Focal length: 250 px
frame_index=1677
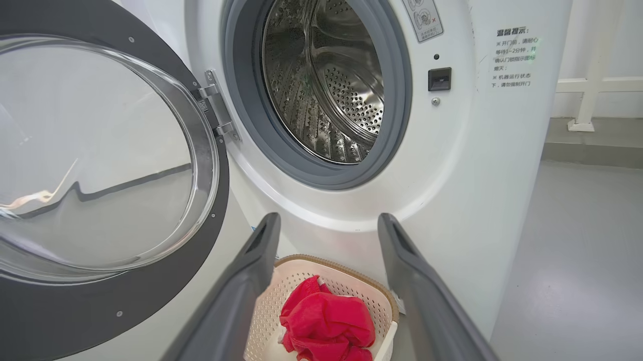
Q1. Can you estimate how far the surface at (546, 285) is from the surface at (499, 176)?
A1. approx. 19.2 inches

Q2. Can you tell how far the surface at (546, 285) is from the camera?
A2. approx. 22.0 inches

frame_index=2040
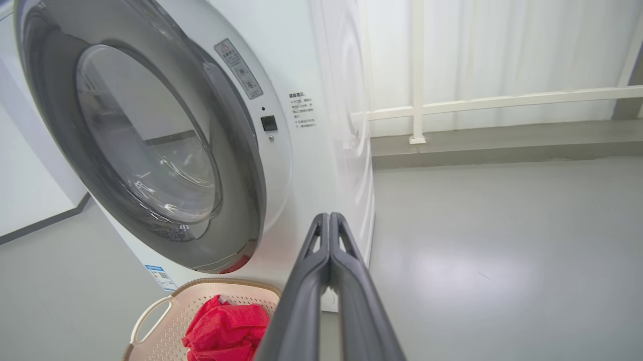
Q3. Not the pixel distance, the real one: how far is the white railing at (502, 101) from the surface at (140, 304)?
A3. approx. 67.0 inches

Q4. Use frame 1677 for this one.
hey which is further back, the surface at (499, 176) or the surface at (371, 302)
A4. the surface at (371, 302)

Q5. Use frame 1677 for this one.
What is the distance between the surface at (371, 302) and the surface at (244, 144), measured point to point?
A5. approx. 17.5 inches

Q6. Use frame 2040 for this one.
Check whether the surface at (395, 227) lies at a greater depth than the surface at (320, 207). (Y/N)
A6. Y

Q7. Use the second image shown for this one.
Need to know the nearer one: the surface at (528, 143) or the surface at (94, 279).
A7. the surface at (94, 279)

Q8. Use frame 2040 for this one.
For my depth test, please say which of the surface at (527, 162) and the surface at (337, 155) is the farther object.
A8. the surface at (527, 162)

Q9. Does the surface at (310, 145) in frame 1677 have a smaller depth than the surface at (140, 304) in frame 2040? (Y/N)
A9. Y

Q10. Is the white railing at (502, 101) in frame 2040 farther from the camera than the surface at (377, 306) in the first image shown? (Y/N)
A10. Y

